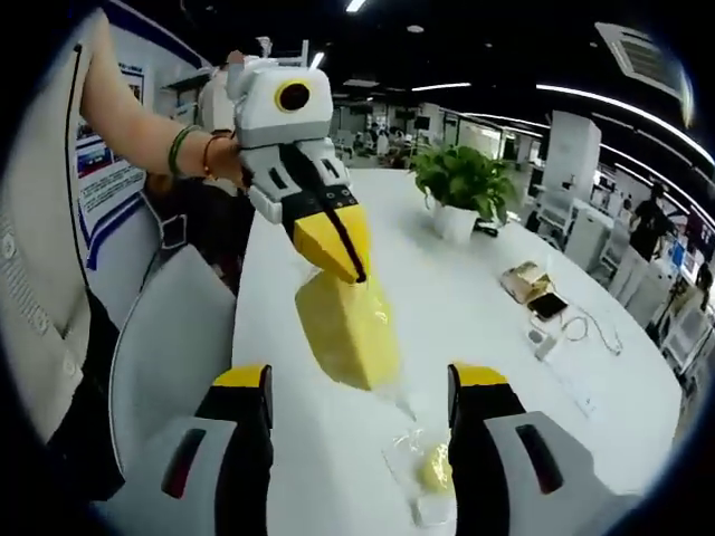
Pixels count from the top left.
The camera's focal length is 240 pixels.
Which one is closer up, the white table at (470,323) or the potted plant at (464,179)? The closer one is the white table.
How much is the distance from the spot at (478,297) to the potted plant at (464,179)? 33.3cm or so.
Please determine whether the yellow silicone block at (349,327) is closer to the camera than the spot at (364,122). Yes
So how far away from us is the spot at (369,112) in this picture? 495.5cm.
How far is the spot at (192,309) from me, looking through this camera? 34.9cm, roughly.
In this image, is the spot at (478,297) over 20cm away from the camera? Yes
